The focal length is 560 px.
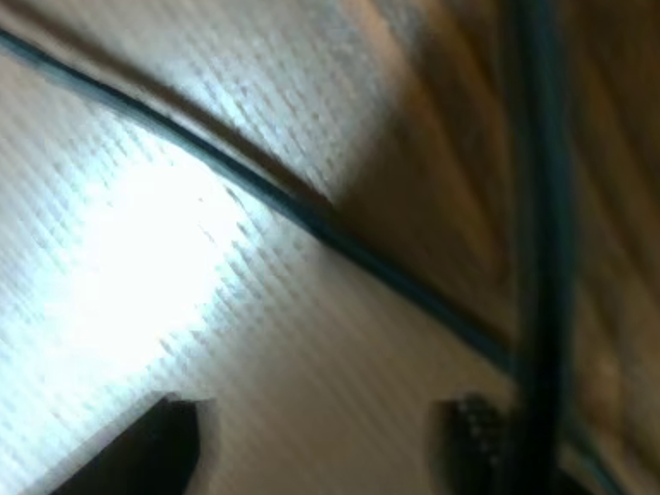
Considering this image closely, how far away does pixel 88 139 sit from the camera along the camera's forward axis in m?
0.123

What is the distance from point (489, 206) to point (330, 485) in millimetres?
93

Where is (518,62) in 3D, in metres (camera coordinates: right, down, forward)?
(0.036, -0.035, 0.105)

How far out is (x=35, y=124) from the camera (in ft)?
0.405

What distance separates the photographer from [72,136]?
0.405 ft

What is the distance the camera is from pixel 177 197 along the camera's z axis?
127 mm

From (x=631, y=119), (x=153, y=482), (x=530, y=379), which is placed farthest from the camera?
(x=530, y=379)

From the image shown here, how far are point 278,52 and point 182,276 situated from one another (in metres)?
0.059

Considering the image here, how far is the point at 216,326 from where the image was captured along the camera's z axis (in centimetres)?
14.1

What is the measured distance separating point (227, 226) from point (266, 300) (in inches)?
0.82

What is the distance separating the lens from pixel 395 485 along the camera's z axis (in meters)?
0.156

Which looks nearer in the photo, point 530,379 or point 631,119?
point 631,119

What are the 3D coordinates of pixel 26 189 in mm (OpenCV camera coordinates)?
(-72, -14, 131)

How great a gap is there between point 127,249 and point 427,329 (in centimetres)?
7.5

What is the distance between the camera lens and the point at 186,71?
0.373 feet

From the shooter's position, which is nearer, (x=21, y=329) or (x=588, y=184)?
(x=588, y=184)

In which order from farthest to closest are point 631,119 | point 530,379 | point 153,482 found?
point 530,379, point 631,119, point 153,482

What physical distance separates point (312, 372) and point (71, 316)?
6.5 centimetres

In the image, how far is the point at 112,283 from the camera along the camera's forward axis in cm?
13.9

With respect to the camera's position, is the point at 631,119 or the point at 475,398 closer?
the point at 631,119

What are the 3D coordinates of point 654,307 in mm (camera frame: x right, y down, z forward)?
(71, 13, 123)

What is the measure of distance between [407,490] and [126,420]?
8.1cm

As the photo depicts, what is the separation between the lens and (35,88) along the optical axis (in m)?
0.120
